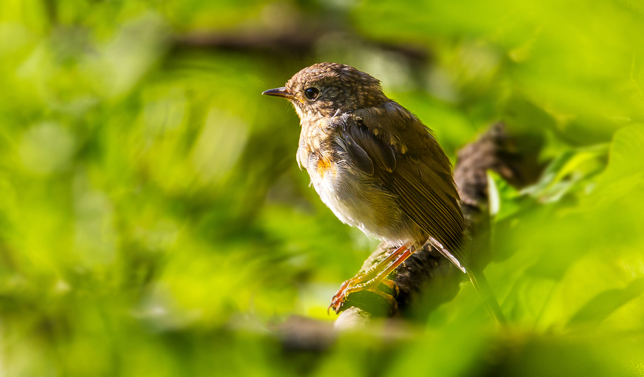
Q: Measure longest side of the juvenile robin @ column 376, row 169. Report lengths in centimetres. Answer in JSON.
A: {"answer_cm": 12.3}
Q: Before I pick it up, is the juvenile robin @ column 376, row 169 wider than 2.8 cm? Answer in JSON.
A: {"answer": true}
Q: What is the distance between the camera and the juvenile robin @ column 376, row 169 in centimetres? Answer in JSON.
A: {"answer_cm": 24.5}
